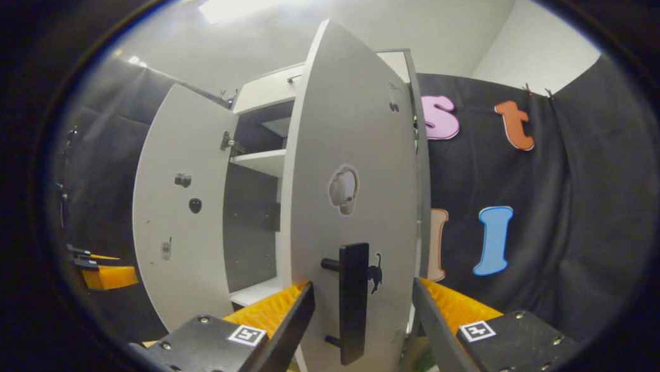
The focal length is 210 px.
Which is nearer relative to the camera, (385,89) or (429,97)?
(385,89)

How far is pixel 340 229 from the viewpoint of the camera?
18.3 cm

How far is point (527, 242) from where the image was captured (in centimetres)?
44.8

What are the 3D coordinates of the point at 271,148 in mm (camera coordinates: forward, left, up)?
(724, 222, 159)

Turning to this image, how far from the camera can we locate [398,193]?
0.274 metres

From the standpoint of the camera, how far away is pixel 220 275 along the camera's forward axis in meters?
0.439

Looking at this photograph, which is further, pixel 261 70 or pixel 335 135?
pixel 261 70

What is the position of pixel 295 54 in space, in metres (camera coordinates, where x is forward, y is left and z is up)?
(1.591, 0.401, 1.471)

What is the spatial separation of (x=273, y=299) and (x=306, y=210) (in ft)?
0.263

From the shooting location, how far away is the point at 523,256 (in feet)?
1.454

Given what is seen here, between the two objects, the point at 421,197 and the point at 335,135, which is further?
the point at 421,197

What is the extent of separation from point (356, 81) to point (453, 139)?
57.4 centimetres

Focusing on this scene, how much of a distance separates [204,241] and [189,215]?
0.084 m

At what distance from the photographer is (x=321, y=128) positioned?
178 mm

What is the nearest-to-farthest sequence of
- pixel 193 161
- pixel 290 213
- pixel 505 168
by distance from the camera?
1. pixel 290 213
2. pixel 193 161
3. pixel 505 168

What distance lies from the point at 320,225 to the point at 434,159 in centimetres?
62.4

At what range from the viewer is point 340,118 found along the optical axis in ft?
0.652

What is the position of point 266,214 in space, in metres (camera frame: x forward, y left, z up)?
(0.689, 0.230, -0.111)

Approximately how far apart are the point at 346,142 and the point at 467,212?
1.981ft

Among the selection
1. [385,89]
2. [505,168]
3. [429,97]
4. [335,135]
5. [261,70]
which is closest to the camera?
[335,135]

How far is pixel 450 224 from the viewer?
0.590m

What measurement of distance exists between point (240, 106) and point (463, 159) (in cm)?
77.7

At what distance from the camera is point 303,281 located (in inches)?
5.61
